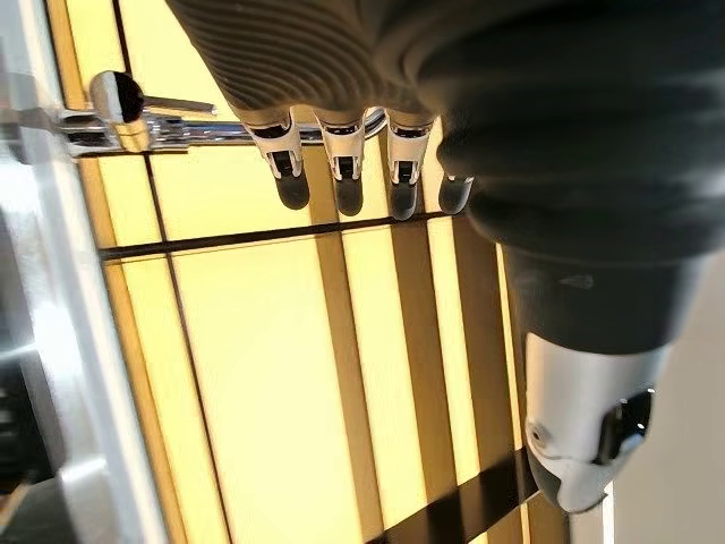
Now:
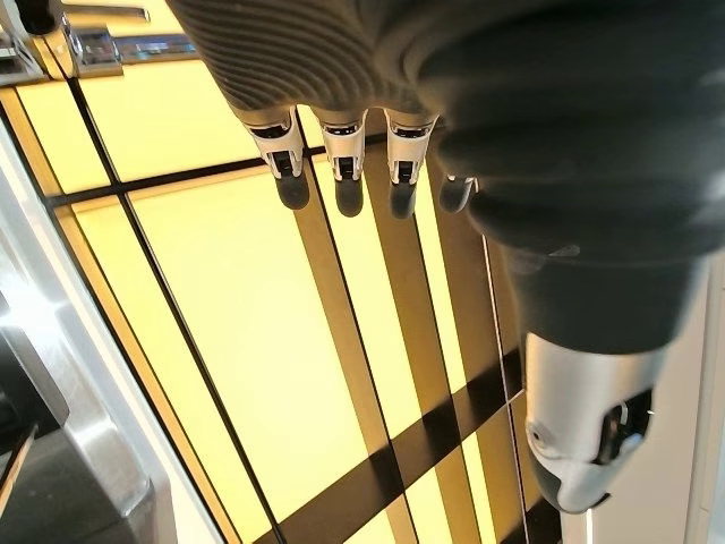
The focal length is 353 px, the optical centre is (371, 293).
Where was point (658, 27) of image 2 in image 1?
on the gripper
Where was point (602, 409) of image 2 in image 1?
on the gripper
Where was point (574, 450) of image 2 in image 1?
on the gripper
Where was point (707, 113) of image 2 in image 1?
on the gripper
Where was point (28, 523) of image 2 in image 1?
out of view
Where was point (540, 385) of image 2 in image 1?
on the gripper
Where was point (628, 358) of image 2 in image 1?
on the gripper
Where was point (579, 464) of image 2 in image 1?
on the gripper
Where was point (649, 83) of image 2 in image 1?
on the gripper
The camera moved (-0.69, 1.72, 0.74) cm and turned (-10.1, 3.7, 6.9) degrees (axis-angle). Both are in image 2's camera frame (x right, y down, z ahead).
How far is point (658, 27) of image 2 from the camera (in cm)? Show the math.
Match in image 1: it moves with the camera, so can't triangulate
Depth ≈ 3.2 cm
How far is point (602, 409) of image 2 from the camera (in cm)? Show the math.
Match in image 1: it moves with the camera, so can't triangulate
Depth ≈ 5.5 cm
